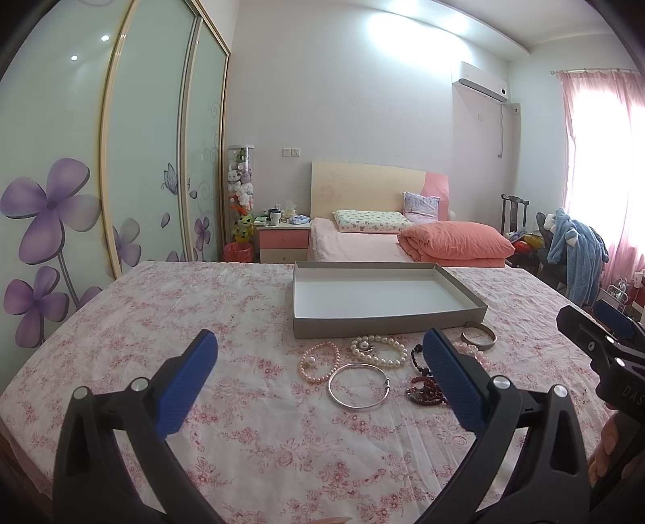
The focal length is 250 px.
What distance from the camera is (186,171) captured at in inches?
55.29

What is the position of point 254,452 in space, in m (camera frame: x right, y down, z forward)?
(-0.061, 0.170, 0.168)

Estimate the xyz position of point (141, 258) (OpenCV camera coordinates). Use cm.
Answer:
(-92.0, -2.0, 102.3)

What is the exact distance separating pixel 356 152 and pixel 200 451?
2.516m

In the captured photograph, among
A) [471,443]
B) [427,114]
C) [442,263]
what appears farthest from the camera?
[427,114]

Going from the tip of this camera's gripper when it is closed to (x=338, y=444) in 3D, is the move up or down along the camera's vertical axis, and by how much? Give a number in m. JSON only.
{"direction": "down", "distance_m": 0.133}

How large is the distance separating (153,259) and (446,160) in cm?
285.8

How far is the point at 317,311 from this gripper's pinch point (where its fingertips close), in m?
0.272

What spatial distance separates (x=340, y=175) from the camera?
2.281 m

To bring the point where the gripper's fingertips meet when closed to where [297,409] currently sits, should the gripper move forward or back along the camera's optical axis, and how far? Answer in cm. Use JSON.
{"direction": "forward", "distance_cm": 9.1}

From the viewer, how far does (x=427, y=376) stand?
26.2 cm

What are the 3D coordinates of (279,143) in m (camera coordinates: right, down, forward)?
(-0.410, -1.161, 2.185)

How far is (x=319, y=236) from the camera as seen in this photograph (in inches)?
75.27

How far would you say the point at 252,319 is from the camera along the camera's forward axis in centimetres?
37.1

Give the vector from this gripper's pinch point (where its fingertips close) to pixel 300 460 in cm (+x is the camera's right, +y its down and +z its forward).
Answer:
(-1.8, 13.8, 3.4)

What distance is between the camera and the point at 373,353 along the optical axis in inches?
12.19

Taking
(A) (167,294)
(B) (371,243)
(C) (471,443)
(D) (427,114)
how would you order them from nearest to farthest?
(C) (471,443), (A) (167,294), (B) (371,243), (D) (427,114)

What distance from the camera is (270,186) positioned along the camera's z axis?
2322mm

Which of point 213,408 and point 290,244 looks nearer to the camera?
point 213,408

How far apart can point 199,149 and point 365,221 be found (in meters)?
1.493

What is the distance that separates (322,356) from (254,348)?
91 millimetres

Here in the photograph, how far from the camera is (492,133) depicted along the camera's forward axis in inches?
88.77

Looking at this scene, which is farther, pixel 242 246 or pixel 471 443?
pixel 242 246

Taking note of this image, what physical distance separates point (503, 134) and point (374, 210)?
2187 mm

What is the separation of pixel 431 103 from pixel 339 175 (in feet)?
4.596

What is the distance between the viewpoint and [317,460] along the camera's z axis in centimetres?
16.6

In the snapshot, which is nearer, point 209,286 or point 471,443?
point 471,443
